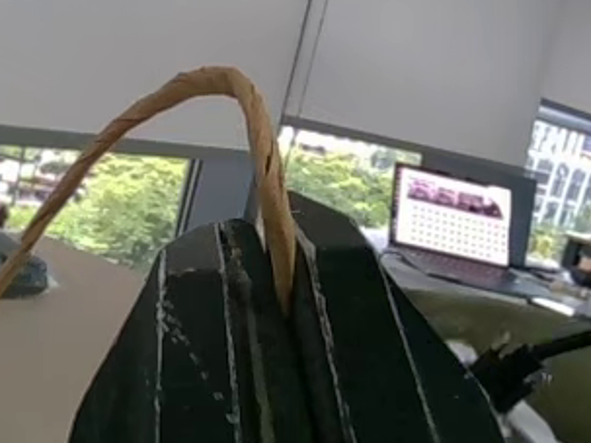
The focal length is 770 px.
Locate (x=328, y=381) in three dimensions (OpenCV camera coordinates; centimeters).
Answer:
(0.2, 1.3, 6.3)

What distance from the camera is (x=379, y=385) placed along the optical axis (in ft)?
0.207

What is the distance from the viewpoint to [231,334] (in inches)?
2.66

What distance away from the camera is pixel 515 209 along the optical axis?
1.717m

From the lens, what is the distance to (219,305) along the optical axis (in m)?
0.070

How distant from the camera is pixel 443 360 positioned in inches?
2.65

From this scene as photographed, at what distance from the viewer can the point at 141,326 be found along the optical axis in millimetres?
68

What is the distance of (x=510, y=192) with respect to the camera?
172.5 centimetres

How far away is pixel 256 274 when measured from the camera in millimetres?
76

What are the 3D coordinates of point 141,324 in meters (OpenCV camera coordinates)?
(-0.014, 0.009, 0.069)

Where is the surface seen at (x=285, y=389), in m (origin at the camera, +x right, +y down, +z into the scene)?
(-0.001, 0.014, 0.065)

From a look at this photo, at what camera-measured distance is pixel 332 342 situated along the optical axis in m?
0.065
